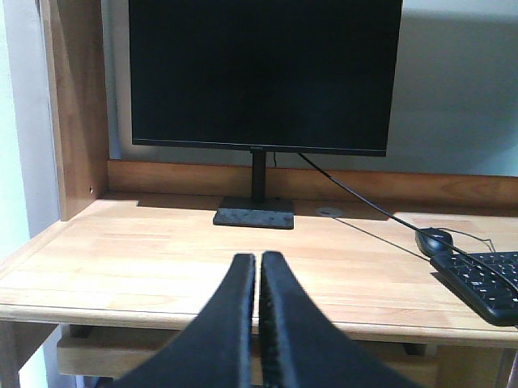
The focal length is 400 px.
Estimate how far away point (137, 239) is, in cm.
74.2
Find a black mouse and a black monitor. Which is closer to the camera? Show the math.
Black mouse: at (434, 243), depth ≈ 71.5 cm
Black monitor: at (263, 73), depth ≈ 79.3 cm
Comparison: 71.5 < 79.3
Answer: black mouse
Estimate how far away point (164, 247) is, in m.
0.708
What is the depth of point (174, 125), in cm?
83.2
